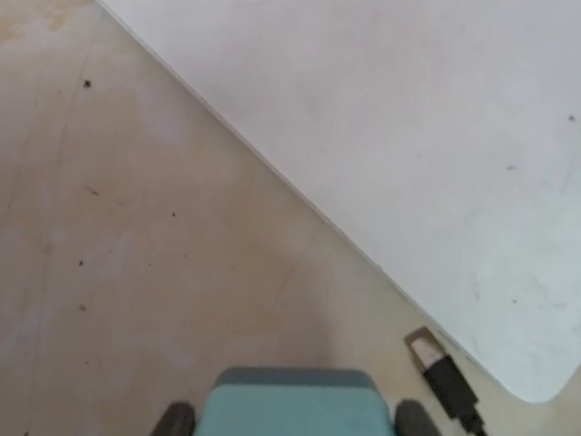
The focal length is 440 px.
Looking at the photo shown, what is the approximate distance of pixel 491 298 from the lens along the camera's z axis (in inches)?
4.81

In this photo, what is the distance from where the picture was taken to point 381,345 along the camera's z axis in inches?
5.24

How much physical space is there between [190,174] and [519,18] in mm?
112

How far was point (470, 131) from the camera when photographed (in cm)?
12.8

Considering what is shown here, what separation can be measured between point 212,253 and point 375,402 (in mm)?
63

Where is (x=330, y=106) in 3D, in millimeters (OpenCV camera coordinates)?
(12, -32, 130)

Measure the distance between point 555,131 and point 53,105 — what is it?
0.156 metres

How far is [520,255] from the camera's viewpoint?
0.405 feet

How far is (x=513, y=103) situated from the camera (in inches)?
5.06

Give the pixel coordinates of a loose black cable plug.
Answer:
[428,346]

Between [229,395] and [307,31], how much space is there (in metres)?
0.098

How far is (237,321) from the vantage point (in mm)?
134

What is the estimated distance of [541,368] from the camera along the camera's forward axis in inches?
4.71

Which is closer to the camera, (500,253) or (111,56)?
(500,253)

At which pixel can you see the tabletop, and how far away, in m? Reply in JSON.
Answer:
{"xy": [64, 197], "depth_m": 0.138}

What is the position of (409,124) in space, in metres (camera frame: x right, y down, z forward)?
(0.035, -0.026, 0.128)

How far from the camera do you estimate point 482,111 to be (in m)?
0.129
